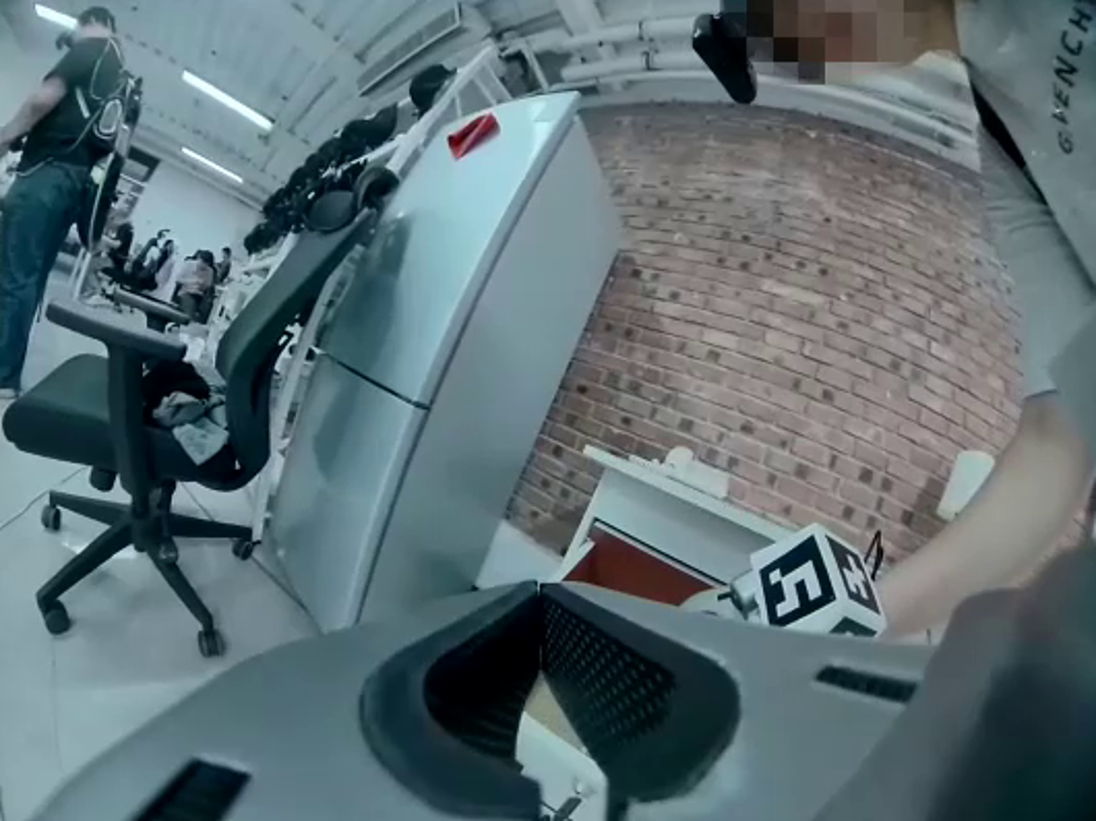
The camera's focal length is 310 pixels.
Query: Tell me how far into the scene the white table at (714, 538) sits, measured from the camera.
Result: Approximately 13.5 inches
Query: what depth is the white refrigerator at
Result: Approximately 22.9 inches
